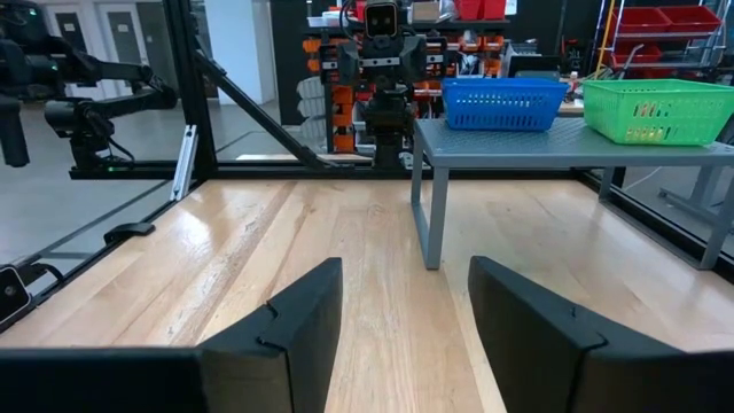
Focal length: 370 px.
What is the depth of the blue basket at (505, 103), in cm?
44.5
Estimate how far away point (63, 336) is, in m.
0.330
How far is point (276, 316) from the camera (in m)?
0.068
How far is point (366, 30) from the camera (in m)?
0.531
